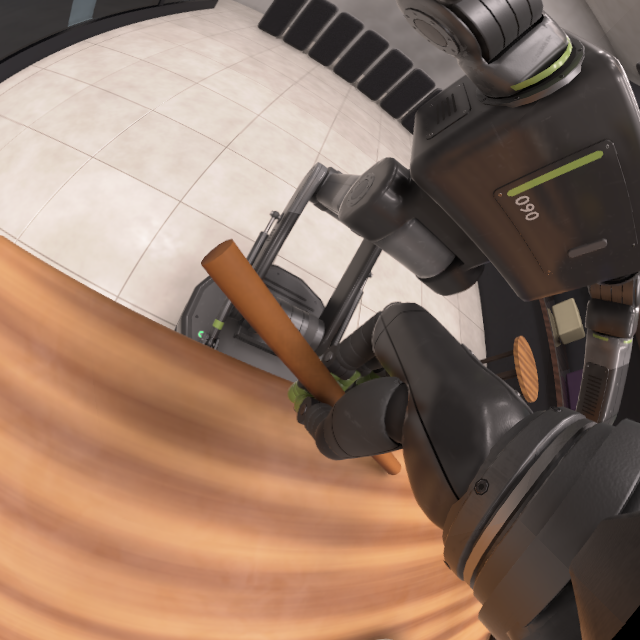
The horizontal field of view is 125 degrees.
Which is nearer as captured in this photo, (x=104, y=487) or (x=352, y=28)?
(x=104, y=487)

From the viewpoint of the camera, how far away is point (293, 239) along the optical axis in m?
1.374

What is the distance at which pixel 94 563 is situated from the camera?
0.336 ft

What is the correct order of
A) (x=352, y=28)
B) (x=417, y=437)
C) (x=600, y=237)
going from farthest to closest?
(x=352, y=28) → (x=600, y=237) → (x=417, y=437)

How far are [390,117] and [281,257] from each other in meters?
3.138

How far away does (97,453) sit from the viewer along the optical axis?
0.137 m

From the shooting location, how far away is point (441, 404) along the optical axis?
0.251ft

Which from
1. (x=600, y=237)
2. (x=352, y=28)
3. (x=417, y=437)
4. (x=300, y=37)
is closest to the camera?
(x=417, y=437)

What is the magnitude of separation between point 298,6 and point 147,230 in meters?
3.414

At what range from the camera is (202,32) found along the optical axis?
1633 mm

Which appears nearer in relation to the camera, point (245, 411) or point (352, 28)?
point (245, 411)

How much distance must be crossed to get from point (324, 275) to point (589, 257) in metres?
1.220

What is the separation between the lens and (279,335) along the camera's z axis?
0.416 ft

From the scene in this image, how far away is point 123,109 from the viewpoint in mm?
1010

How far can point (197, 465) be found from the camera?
0.174 meters

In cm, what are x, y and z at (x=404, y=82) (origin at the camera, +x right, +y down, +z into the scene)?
(103.1, -289.8, 264.2)

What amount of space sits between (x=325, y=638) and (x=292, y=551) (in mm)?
119

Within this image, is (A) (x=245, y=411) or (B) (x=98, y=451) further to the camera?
(A) (x=245, y=411)

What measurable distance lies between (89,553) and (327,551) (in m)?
0.191

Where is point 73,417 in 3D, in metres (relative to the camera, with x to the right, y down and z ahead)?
(-0.160, 0.063, 0.135)

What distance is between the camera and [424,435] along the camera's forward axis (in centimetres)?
7.4

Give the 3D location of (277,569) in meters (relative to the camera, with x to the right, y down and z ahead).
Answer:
(-0.034, 0.198, 0.171)

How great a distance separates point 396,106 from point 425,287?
2.689 metres
